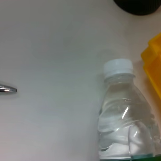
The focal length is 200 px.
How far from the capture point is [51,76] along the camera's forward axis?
9.24 inches

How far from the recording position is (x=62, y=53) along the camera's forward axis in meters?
0.246

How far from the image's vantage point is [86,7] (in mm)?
270

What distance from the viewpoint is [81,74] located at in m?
0.241

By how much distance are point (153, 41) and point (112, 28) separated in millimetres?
81

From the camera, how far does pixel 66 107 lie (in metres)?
0.227

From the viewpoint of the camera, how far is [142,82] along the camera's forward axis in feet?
0.823

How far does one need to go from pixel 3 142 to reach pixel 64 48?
4.84 inches

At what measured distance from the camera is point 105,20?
269 mm

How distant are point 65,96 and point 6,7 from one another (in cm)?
13.1

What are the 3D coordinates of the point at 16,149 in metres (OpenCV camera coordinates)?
(-0.064, 0.069, 0.207)

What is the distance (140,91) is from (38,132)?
12.8 cm

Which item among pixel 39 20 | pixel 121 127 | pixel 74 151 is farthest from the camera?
pixel 39 20

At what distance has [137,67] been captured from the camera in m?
0.256

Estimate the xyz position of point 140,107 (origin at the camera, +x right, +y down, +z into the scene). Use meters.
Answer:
(0.057, 0.026, 0.194)

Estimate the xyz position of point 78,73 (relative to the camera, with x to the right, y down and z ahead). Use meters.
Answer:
(-0.002, -0.008, 0.241)

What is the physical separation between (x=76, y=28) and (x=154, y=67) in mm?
108

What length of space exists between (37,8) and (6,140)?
0.160 metres

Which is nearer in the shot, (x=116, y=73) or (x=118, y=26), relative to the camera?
(x=116, y=73)

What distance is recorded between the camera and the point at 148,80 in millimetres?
253

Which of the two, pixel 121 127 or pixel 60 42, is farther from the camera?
pixel 60 42

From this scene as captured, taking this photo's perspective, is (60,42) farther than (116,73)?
Yes

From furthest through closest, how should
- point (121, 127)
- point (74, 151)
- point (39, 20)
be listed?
point (39, 20), point (74, 151), point (121, 127)
